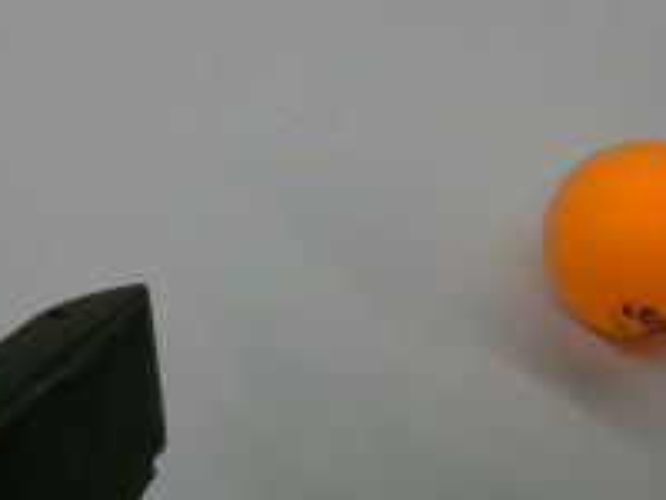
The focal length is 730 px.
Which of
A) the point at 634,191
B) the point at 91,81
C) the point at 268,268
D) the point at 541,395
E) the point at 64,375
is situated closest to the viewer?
the point at 64,375

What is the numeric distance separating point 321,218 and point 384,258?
0.065 feet

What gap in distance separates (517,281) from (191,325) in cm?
7.4

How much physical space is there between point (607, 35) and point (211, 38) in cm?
11.7

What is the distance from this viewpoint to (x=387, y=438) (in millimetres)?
146

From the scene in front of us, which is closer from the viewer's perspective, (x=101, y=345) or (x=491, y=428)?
(x=101, y=345)

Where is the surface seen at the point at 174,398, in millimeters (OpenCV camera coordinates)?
(-32, 31, 158)

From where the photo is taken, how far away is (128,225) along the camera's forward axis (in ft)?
0.610

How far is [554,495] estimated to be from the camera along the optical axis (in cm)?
13.4

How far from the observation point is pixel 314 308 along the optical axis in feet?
0.544

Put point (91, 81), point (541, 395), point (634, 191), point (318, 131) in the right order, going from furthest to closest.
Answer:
point (91, 81)
point (318, 131)
point (541, 395)
point (634, 191)

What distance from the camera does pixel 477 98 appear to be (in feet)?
0.644

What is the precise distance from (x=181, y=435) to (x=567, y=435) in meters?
0.079

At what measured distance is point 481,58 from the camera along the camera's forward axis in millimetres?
205

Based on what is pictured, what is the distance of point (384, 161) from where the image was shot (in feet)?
0.615

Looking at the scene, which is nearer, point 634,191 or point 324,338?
point 634,191

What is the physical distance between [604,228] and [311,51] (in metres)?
0.116

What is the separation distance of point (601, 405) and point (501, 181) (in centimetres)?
6.2

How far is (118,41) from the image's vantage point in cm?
22.6

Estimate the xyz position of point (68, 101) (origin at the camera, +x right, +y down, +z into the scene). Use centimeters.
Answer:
(-7.1, -4.1, 21.4)

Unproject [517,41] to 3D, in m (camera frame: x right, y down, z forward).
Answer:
(0.054, -0.061, 0.208)

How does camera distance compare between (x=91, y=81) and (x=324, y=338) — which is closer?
(x=324, y=338)

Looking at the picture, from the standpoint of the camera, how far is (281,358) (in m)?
0.160
